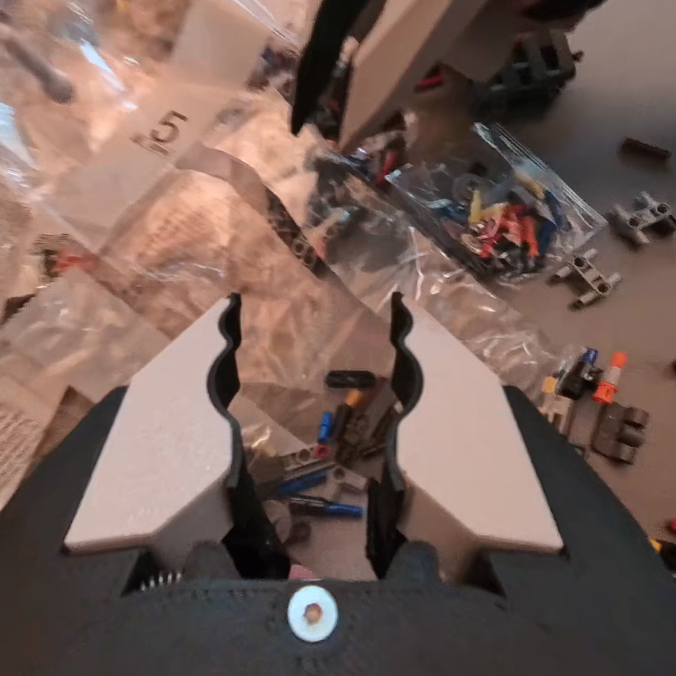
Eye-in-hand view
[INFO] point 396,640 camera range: 47 millimetres
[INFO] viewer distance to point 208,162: 198 millimetres
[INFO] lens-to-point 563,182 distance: 219 millimetres
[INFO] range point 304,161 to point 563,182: 138 millimetres
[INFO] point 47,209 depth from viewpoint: 181 millimetres
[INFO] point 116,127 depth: 200 millimetres
